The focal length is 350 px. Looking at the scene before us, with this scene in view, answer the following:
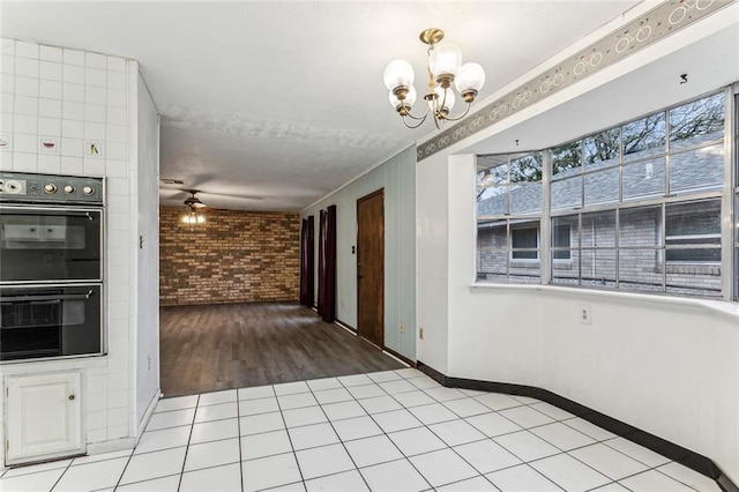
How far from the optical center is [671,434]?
82.8 inches

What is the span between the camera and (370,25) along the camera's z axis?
1901 mm

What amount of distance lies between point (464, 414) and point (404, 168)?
2.63m

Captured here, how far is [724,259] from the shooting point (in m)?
2.00

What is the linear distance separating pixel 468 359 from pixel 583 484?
56.3 inches

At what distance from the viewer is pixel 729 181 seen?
198 centimetres

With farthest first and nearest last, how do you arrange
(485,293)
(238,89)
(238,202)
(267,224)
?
(267,224)
(238,202)
(485,293)
(238,89)

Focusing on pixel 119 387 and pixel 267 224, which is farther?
pixel 267 224

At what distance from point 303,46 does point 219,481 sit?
8.14 ft

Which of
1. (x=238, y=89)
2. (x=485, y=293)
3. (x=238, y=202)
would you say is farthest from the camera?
(x=238, y=202)

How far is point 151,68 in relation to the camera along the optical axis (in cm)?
237

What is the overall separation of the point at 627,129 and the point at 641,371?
1665 millimetres

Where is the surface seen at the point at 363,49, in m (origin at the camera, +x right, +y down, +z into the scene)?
(-0.04, -1.18, 2.12)

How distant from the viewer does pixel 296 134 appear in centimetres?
362

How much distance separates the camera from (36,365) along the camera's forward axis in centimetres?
205

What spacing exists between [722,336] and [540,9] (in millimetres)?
1953

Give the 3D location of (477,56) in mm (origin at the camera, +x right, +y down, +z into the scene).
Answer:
(678, -1194, 2221)

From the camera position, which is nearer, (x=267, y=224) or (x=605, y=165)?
(x=605, y=165)

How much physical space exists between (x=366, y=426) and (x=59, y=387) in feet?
6.26

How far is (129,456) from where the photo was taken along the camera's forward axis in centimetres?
213

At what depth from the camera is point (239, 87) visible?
2631 millimetres

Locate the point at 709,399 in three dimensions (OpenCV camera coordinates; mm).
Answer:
(1849, 832, 1922)

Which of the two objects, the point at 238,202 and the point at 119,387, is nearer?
the point at 119,387
